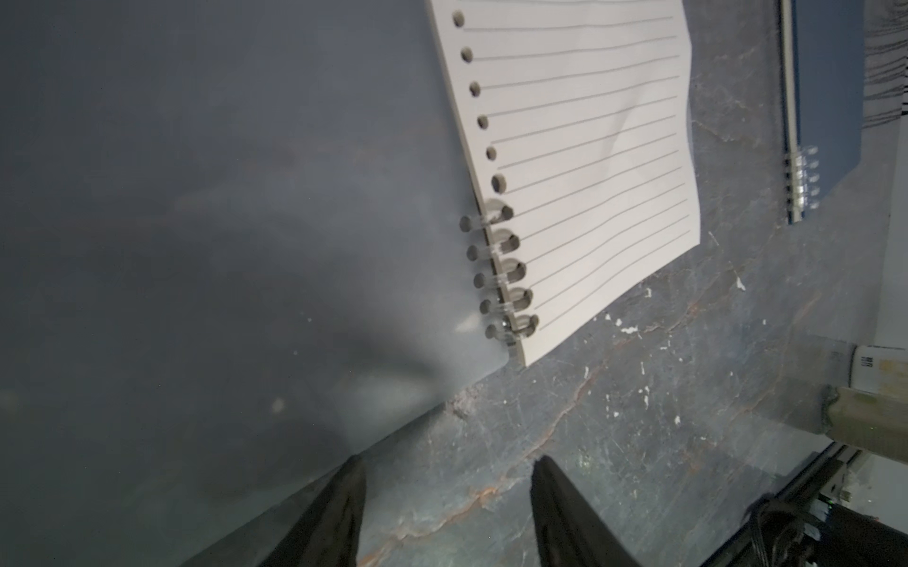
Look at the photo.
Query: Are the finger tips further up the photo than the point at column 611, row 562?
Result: Yes.
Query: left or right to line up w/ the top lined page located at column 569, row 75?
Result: Right.
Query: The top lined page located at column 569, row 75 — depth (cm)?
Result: 13.0 centimetres.
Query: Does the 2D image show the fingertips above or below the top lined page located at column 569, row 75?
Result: Below.
